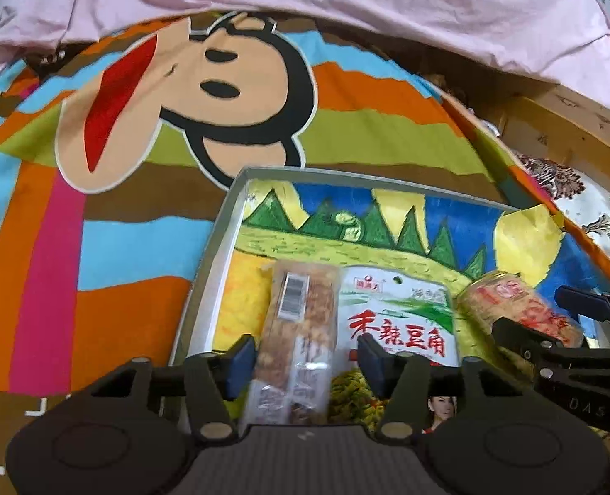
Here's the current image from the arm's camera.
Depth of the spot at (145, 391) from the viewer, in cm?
7.0
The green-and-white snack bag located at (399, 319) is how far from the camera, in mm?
190
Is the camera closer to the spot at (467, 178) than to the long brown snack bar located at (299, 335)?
nope
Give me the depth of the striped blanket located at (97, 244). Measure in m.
0.185
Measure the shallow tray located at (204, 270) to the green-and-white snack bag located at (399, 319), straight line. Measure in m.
0.128
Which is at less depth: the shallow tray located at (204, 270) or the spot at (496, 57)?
shallow tray located at (204, 270)
